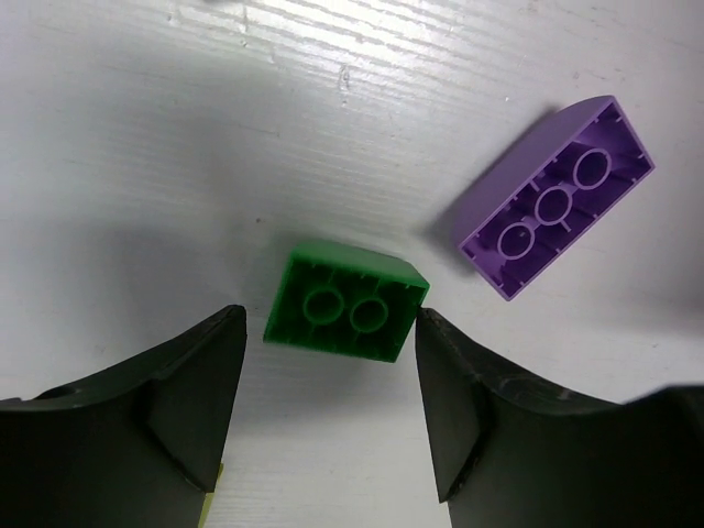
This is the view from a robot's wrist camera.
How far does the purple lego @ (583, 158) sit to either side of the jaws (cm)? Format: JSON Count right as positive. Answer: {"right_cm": 8.3}
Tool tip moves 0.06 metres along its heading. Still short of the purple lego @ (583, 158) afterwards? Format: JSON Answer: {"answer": false}
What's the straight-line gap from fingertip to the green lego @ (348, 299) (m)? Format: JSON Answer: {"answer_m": 0.015}
